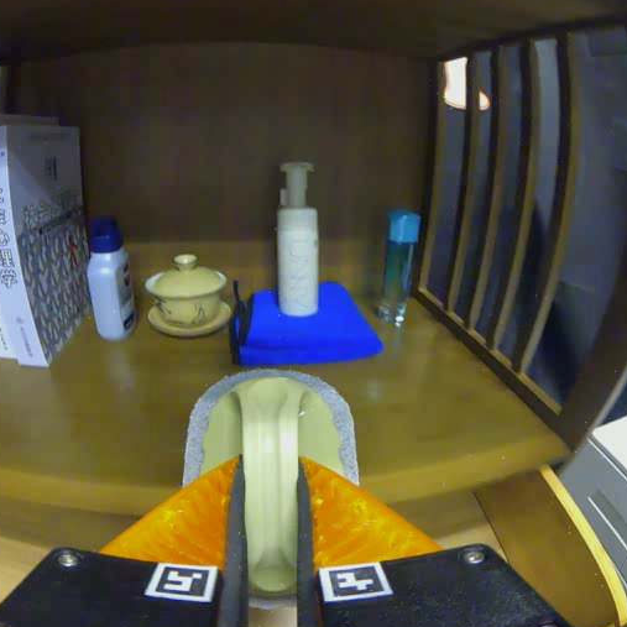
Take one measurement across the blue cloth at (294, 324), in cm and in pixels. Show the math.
Physical span ≈ 11.6 cm
Endpoints: (249, 328), (364, 319)
Span in the image = √((364 − 249)² + (328 − 319)²) = 115 px
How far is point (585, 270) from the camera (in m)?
0.24
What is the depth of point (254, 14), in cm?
28.7
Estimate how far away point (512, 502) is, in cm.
24.9
